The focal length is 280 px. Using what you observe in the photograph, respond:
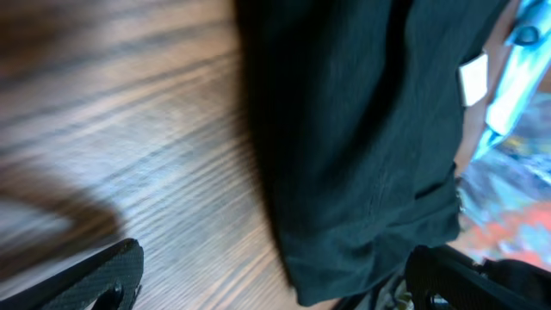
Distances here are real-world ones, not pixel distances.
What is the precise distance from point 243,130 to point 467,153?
0.521 m

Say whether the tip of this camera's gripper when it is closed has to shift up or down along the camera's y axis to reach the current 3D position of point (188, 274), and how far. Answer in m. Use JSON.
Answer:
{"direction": "down", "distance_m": 0.022}

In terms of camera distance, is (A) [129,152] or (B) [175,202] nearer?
(A) [129,152]

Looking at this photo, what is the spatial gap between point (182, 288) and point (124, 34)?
0.368 ft

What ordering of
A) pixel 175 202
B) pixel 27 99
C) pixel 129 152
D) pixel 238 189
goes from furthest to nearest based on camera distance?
pixel 238 189 → pixel 175 202 → pixel 129 152 → pixel 27 99

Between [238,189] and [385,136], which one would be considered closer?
[385,136]

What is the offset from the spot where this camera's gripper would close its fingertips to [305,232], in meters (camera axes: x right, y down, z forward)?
(0.015, 0.003, 0.039)

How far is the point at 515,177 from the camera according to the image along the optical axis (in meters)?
0.778

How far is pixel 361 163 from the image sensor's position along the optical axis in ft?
0.351

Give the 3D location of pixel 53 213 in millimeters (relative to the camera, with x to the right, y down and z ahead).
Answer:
(-65, 17, 81)

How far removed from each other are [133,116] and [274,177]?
0.073m

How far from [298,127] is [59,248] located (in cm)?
8.7

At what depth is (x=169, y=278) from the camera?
4.86 inches

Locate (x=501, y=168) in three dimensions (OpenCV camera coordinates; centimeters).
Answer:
(64.0, 3.7, 78.7)

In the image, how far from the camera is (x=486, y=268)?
1.037 ft

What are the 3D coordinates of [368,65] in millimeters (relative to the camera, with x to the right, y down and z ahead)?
(30, -30, 91)

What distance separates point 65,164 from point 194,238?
2.42 inches

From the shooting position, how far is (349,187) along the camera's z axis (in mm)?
112

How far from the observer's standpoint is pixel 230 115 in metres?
0.109

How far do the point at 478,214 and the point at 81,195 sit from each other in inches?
43.14

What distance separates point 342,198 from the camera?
11.5cm

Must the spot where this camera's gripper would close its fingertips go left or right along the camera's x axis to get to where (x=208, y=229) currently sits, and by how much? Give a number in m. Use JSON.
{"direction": "left", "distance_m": 0.030}

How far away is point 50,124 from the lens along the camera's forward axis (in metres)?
0.072

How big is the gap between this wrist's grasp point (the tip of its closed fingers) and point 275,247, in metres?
0.083

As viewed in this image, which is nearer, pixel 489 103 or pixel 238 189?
pixel 238 189

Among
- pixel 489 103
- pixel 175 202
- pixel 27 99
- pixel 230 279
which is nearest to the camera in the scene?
pixel 27 99

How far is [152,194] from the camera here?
0.100 metres
